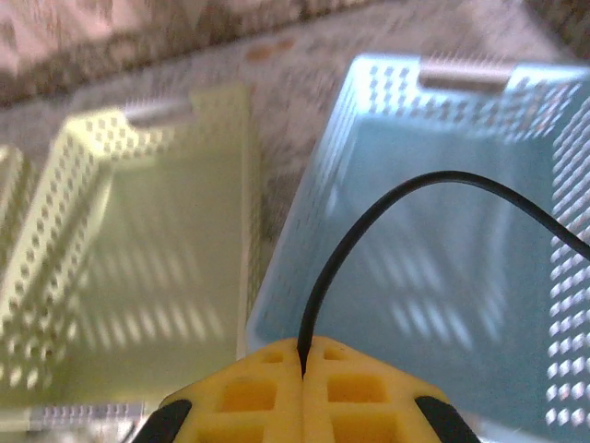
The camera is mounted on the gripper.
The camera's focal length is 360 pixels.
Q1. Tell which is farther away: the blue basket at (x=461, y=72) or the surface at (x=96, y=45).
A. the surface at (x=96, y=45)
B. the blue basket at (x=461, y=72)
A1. A.

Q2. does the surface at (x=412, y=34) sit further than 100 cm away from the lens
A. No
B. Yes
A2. A.

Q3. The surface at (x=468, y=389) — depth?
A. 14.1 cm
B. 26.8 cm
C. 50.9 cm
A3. B.

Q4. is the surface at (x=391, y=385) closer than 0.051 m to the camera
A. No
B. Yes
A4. A.

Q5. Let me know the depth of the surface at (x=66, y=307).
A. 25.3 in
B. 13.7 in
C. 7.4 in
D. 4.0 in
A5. B.

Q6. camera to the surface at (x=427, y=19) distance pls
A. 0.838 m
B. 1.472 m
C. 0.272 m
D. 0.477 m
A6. D.

